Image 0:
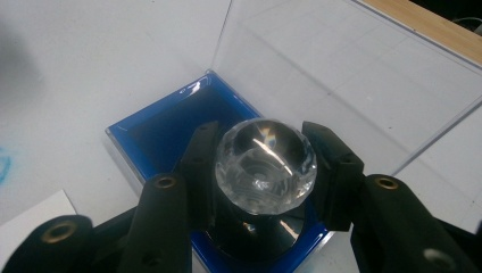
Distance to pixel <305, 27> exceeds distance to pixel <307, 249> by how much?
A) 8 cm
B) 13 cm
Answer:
B
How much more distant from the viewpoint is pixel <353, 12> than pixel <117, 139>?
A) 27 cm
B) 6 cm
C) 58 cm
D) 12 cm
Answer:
D
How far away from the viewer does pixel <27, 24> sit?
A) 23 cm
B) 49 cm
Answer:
A
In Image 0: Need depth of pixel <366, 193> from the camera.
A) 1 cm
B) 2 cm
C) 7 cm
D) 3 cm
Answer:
C
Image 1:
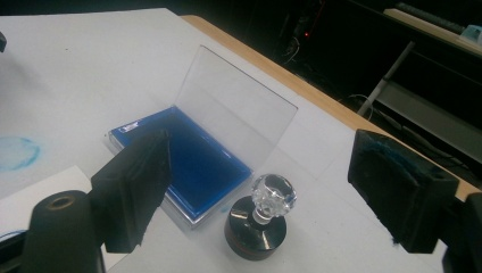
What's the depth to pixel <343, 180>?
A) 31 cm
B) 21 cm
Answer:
A
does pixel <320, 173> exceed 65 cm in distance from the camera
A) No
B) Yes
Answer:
A
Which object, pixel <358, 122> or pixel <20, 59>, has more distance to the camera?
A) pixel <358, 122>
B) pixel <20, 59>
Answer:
A
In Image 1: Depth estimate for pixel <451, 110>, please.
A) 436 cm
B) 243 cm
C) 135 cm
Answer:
C
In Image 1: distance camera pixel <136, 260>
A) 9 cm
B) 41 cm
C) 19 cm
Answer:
C
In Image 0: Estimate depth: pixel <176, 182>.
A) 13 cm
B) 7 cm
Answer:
B
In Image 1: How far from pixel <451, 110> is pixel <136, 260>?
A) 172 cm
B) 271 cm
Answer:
A
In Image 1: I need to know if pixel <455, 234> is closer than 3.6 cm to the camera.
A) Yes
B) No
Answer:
B
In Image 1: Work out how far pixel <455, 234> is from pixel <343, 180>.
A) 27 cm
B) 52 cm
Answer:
A
